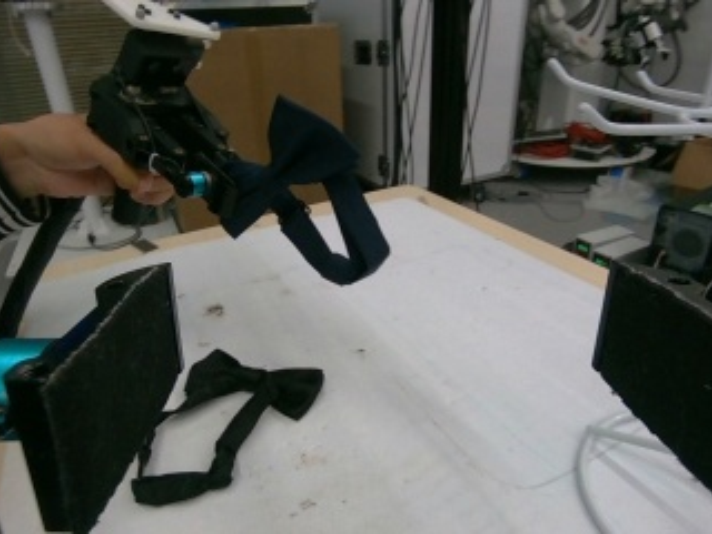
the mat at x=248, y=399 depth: 35 cm
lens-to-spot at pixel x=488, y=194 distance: 273 cm
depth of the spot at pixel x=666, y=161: 284 cm
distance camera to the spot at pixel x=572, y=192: 269 cm
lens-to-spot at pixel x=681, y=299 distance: 8 cm
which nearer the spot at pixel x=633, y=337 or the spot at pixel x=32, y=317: the spot at pixel x=633, y=337
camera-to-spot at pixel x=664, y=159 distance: 287 cm
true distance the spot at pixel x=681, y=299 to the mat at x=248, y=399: 32 cm
